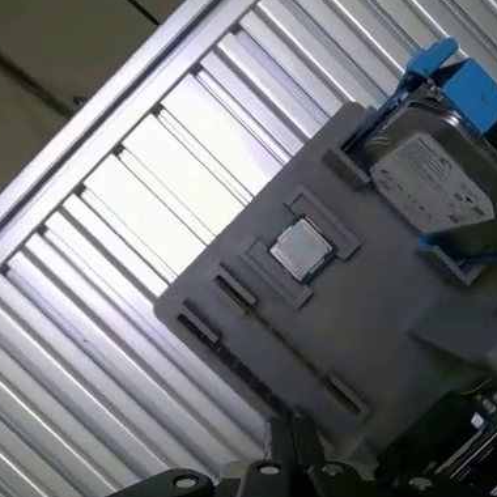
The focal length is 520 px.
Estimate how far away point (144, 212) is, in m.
0.37
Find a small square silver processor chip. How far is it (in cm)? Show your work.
Position in the image: (301, 250)
Edges: (283, 231), (319, 267)
Size in pixels = √((319 − 283)² + (267 − 231)²) = 51 px
Actual size ≈ 3.5 cm
Distance = focal length × actual size / size in pixels = 520 × 3.5 / 51 = 35.7 cm
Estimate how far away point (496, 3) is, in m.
0.36
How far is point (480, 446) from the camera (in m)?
0.37
